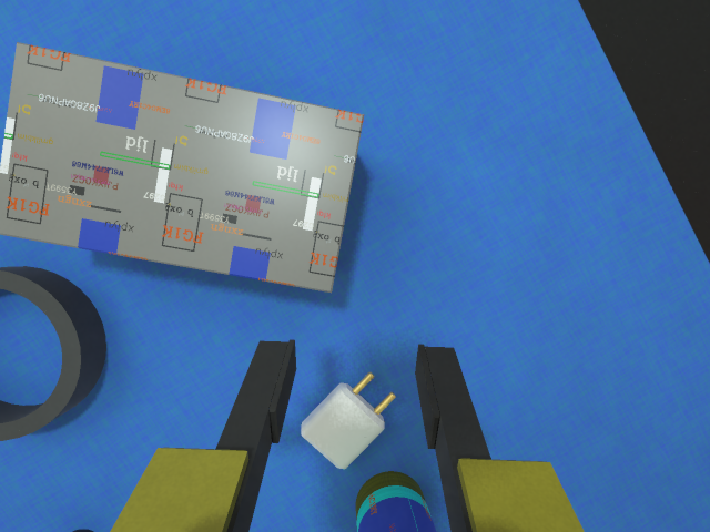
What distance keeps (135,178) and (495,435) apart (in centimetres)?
25.6

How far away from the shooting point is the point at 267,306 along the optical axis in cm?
24.1

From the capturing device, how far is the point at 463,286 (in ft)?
0.810

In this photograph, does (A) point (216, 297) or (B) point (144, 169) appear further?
(A) point (216, 297)

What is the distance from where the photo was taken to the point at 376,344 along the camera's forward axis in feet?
0.808

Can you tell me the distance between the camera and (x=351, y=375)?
247 mm

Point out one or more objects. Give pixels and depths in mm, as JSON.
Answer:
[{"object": "plug", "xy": [344, 423], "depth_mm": 233}, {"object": "box", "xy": [174, 170], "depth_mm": 166}]

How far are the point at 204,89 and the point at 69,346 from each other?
0.159 m

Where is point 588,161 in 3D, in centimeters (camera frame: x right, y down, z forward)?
(14.9, -6.7, 24.6)

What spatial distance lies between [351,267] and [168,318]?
117 millimetres

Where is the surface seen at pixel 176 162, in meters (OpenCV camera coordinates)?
(-0.077, -0.045, 0.166)

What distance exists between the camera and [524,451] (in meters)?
0.257

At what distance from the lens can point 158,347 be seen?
0.238 meters

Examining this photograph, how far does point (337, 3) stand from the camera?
231 mm

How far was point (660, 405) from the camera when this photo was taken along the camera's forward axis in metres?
0.260

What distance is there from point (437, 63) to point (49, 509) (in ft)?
1.209

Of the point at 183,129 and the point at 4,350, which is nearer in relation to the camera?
the point at 183,129
